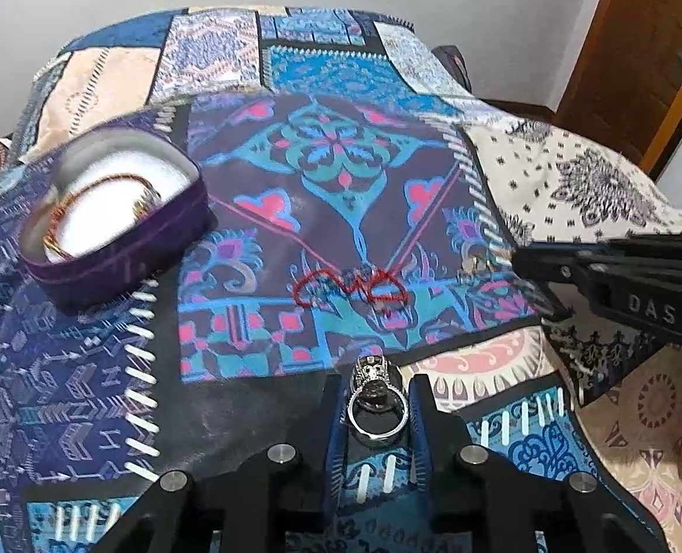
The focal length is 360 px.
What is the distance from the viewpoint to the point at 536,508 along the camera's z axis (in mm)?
54

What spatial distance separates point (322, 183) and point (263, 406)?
0.125 meters

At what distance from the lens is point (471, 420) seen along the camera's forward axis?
127mm

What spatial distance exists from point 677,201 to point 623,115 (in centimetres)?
88.4

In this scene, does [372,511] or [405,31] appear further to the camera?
[405,31]

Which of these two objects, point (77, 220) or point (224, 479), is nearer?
point (224, 479)

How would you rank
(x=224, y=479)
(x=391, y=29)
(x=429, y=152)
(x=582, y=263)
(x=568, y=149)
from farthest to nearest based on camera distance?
1. (x=391, y=29)
2. (x=568, y=149)
3. (x=429, y=152)
4. (x=582, y=263)
5. (x=224, y=479)

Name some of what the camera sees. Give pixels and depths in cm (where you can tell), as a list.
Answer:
- purple jewelry box [113, 224]: 14.7 cm
- red string bracelet [350, 289]
- wooden door [641, 38]
- patchwork quilt [87, 387]: 11.6 cm

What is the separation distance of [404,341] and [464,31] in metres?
1.754

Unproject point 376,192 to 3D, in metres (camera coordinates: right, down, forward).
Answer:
(0.020, -0.049, 0.202)

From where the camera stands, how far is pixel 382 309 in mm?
165

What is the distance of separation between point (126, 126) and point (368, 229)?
18.9 centimetres

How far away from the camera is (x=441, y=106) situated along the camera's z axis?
0.465 meters

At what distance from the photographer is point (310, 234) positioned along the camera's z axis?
182 millimetres

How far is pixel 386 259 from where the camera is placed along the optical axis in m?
0.187

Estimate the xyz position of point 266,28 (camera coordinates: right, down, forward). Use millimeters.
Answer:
(-145, -445, 520)

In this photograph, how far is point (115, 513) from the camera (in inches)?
3.27

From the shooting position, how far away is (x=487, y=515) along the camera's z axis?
0.052m
